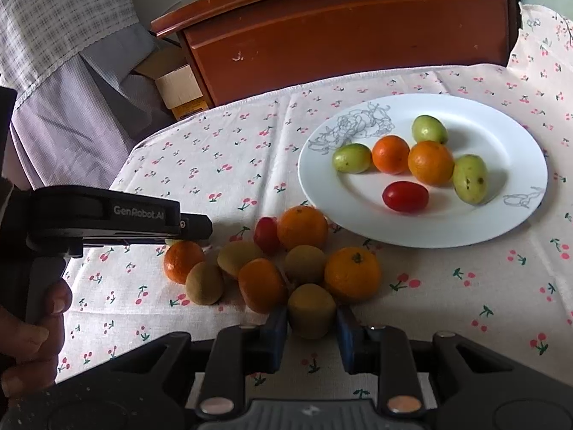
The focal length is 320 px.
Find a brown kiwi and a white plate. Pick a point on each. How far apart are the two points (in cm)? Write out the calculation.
Brown kiwi: at (311, 310), depth ≈ 13.7 cm
White plate: at (498, 215), depth ≈ 18.0 cm
Difference in the image plane ≈ 13.0 cm
Depth difference = 18.0 − 13.7 = 4.3 cm
Distance = √(difference in the image plane² + depth difference²) = √(13.0² + 4.3²) = 13.7 cm
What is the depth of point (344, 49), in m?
0.358
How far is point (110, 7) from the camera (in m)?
0.415
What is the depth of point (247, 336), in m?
0.094
